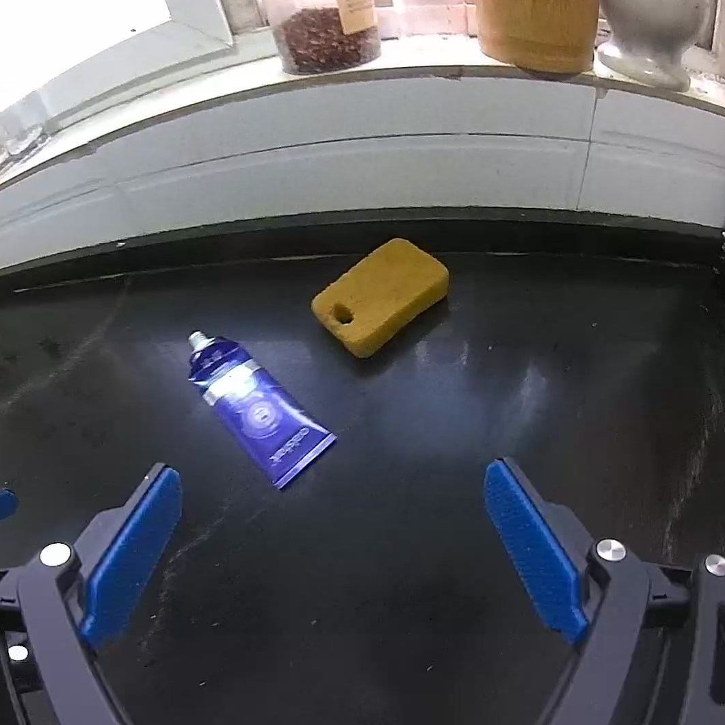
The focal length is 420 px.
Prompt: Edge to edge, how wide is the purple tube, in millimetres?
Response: 52

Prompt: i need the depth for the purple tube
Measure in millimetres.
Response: 299

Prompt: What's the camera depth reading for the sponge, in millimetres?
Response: 328

